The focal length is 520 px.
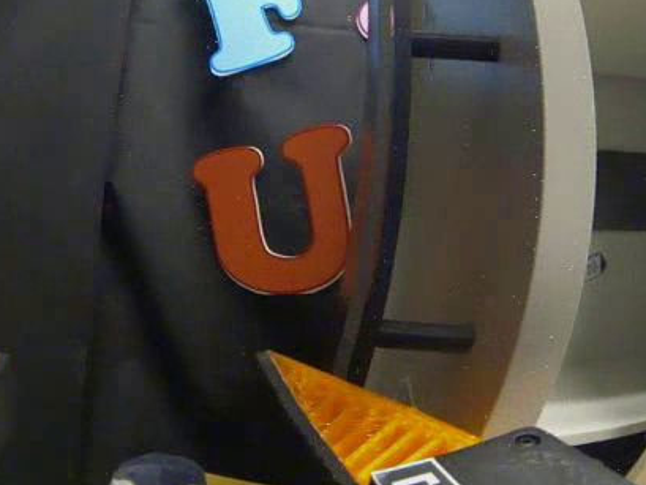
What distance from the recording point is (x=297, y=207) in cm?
106.3

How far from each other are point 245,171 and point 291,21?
1.286 feet

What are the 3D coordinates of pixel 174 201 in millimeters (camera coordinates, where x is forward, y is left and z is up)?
(1043, 312, 96)

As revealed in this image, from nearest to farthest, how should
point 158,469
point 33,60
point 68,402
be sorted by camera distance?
point 158,469 → point 33,60 → point 68,402

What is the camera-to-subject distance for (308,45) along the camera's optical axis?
3.392 feet

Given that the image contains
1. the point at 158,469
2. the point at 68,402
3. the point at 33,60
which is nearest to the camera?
the point at 158,469

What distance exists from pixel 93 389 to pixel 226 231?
0.499 m

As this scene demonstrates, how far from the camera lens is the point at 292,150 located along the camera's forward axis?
1.028 m

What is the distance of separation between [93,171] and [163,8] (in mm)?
467

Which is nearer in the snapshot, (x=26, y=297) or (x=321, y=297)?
(x=26, y=297)

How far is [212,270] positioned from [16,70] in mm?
613

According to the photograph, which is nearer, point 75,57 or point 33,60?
point 33,60

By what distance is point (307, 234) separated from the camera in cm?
106.7

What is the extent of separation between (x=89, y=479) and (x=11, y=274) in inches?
26.08

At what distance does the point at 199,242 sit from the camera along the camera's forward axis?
1065 millimetres

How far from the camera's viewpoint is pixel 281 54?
3.397 ft

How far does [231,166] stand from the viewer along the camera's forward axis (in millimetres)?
1042

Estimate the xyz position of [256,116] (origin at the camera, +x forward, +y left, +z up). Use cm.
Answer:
(105.1, 13.7, 30.3)

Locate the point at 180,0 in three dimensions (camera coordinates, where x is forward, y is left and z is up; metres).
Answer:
(1.028, 0.306, 0.633)

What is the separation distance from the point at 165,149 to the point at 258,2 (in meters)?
0.435

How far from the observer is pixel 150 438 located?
42.09 inches

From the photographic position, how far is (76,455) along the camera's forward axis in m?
1.000

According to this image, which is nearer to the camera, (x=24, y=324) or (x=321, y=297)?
(x=24, y=324)
